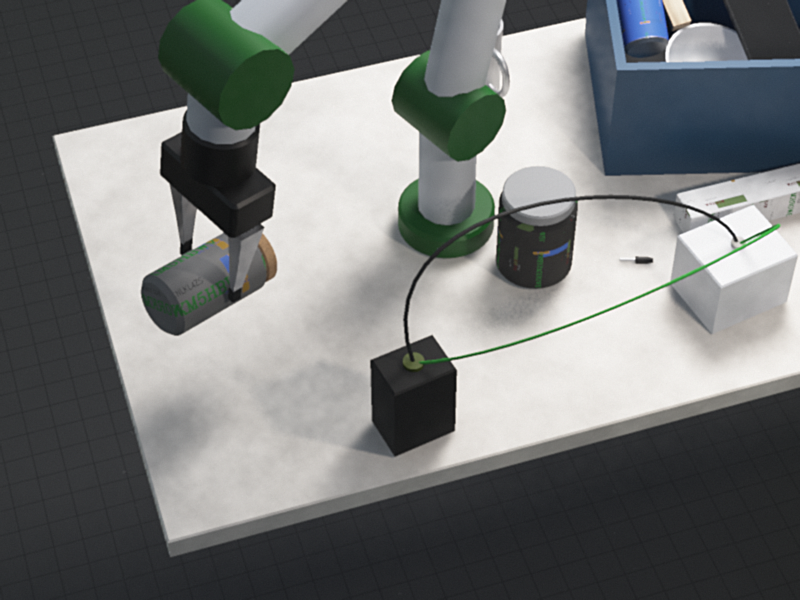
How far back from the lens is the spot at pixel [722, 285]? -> 1.96m
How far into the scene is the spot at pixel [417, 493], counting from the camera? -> 2.78m
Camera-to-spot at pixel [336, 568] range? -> 2.70m
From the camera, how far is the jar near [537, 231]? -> 1.98m
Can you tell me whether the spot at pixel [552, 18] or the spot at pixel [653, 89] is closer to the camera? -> the spot at pixel [653, 89]
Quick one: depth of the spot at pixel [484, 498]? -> 2.78m
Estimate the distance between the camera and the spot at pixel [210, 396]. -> 1.97m
